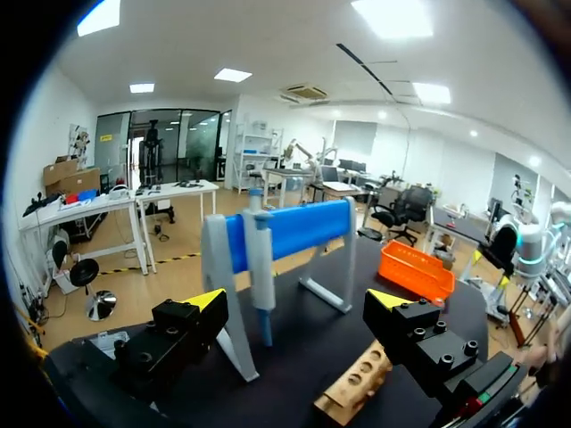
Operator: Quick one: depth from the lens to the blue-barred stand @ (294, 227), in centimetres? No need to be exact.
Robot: 28cm.
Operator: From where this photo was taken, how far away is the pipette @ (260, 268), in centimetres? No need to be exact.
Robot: 20cm.
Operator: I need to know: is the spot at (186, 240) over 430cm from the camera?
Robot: No.
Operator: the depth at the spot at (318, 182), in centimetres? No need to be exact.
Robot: 244cm.
